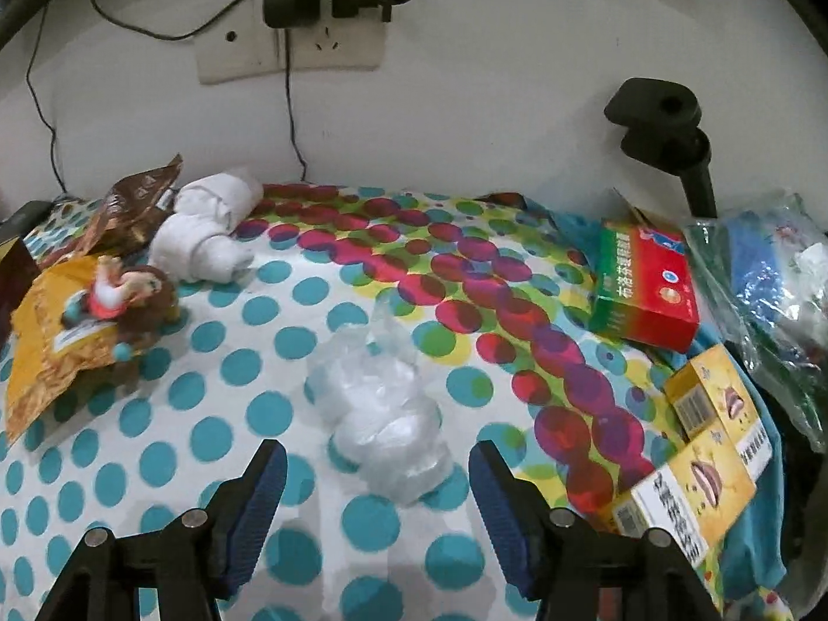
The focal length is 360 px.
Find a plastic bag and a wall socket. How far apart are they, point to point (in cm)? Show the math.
Plastic bag: at (366, 386), depth ≈ 14.1 cm
Wall socket: at (256, 56), depth ≈ 21.6 cm
Difference in the image plane ≈ 28.6 cm
Depth difference = 21.6 - 14.1 = 7.5 cm
Total distance = √(difference in the image plane² + depth difference²) = √(28.6² + 7.5²) = 29.6 cm
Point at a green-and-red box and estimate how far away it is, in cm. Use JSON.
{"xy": [645, 299], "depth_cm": 17.3}
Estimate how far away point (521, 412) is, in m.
0.17
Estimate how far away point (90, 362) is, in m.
0.15
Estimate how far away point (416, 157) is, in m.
0.29
